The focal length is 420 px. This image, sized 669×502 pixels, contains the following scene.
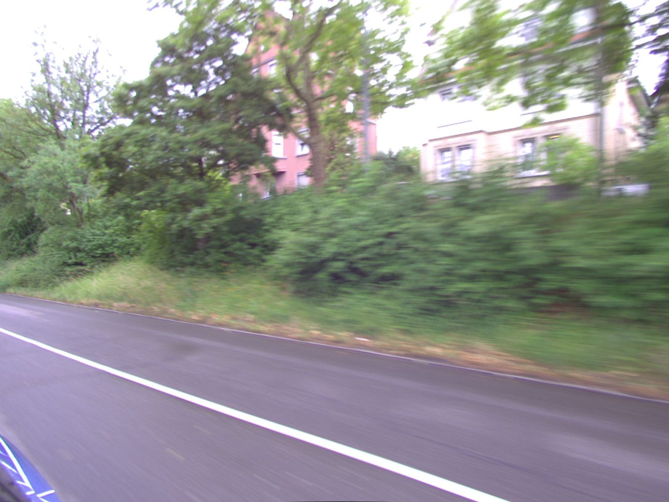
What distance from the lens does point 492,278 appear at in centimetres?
650

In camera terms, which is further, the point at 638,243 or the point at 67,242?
the point at 67,242

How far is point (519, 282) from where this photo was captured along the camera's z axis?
618 cm

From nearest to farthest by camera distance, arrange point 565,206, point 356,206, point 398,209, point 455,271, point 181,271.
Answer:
point 455,271
point 565,206
point 398,209
point 356,206
point 181,271

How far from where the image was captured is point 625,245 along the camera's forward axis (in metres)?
6.42

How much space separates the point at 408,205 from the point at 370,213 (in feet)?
2.62

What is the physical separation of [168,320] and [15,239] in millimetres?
24021

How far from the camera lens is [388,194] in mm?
9025

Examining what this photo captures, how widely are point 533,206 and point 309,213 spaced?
5.08 metres

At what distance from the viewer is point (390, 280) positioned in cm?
819

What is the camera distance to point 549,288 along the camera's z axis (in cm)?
699

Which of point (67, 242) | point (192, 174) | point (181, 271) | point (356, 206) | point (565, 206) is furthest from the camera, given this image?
point (67, 242)

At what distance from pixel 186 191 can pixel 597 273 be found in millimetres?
9632

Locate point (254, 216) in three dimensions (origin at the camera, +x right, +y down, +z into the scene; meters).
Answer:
(-2.35, -0.99, 12.26)

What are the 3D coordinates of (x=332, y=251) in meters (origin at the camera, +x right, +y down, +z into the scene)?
(-0.03, 0.01, 8.53)

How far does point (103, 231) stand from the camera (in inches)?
759

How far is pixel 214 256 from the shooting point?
12722mm

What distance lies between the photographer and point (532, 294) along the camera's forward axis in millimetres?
6408

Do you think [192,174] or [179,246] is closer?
[192,174]

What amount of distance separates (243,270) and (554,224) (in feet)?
28.1

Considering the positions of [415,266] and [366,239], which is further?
[366,239]

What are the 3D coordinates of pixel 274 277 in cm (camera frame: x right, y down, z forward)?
(-163, 69, 1146)

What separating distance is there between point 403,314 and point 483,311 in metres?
1.36
